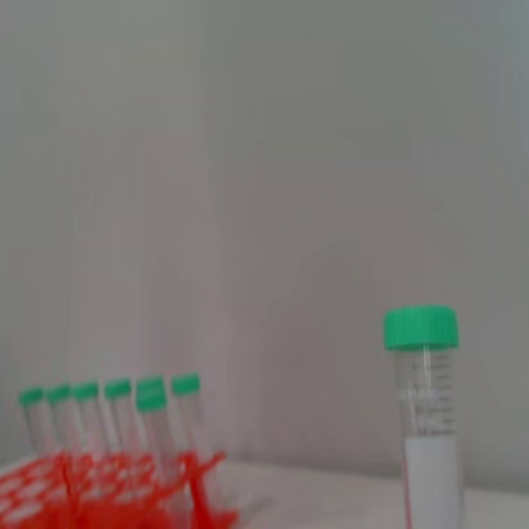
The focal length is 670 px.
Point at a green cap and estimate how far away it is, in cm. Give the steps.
Location: (184, 385)
Endpoints: (172, 384), (200, 384)
Apparent size = 200 - 172 = 28 px
Physical size: about 1.9 cm
Depth = focal length * physical size / apparent size = 670 * 1.9 / 28 = 45.5 cm
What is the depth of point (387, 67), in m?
0.44
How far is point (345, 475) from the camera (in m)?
0.53
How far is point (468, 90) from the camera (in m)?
0.41
